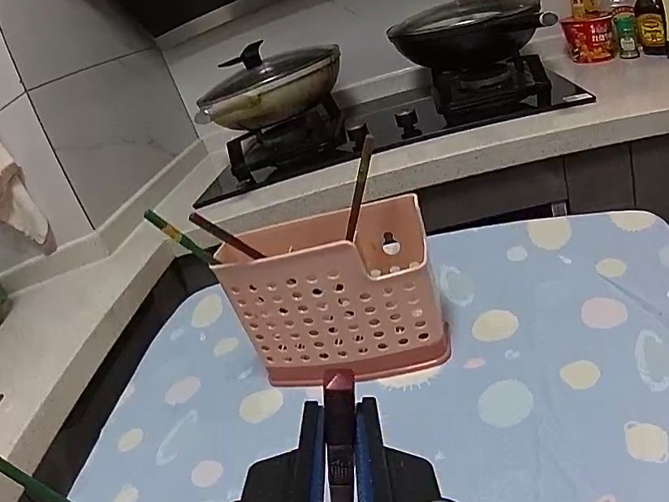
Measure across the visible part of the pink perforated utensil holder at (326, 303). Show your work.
Physical span ≈ 17.9 cm
Edges: (241, 321), (432, 277)
Span in the image = √((432 - 241)² + (321 - 277)²) = 196 px
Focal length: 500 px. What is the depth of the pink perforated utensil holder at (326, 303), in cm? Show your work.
Depth = focal length · physical span / span in the image = 500 · 17.9 / 196 = 45.7 cm
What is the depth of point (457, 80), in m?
0.933
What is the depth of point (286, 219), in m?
0.799
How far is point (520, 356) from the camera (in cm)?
42.4
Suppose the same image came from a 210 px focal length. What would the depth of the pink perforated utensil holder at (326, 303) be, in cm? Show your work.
Depth = focal length · physical span / span in the image = 210 · 17.9 / 196 = 19.2 cm
